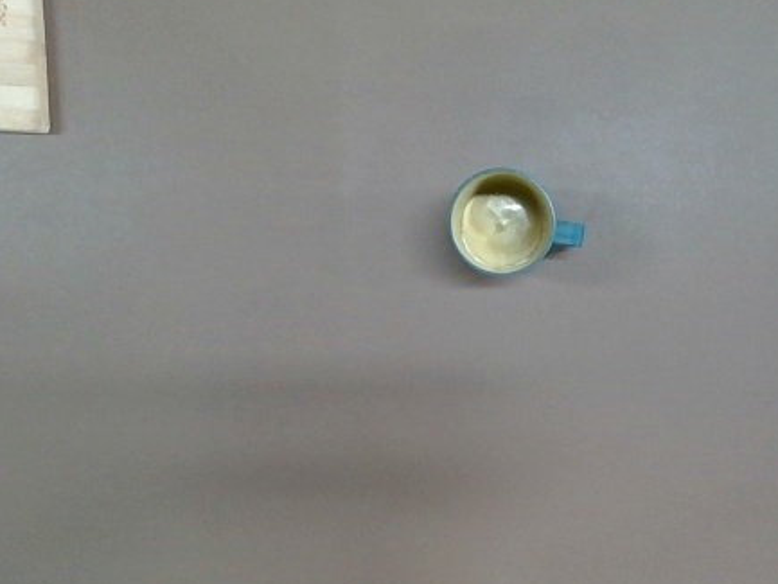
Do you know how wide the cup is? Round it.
Probably around 3 inches.
